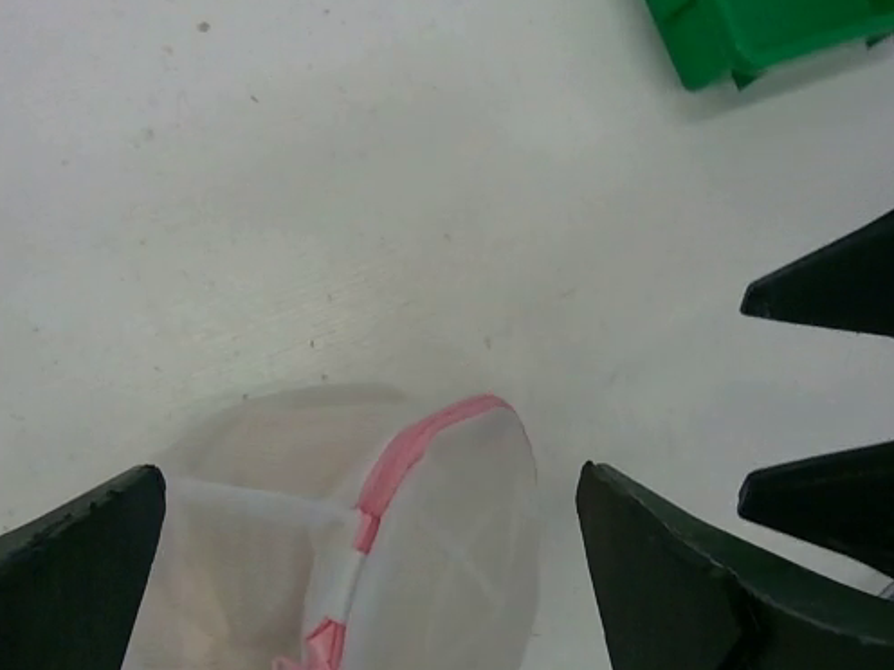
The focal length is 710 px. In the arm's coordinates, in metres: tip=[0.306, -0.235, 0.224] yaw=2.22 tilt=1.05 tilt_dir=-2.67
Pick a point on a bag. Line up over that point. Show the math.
Bag: at (337, 615)
Where the gripper would land: (267, 475)
Offset right in the image ≈ 0.012 m
Offset up in the image ≈ -0.047 m
Image right, in the arm's axes = (cos(yaw), sin(yaw)) = (cos(2.22), sin(2.22)) = (-0.605, 0.797)
Image up, in the arm's axes = (-sin(yaw), cos(yaw)) = (-0.797, -0.605)
Move = offset right × image right + offset up × image up = 0.012 × (-0.605, 0.797) + (-0.047) × (-0.797, -0.605) = (0.030, 0.038) m
New position = tip + move = (0.306, -0.235) + (0.030, 0.038) = (0.336, -0.197) m
Length of the move = √(0.030² + 0.038²) = 0.048 m
Lined up before moving (within 0.02 m)? 0.048 ≥ 0.02, so no
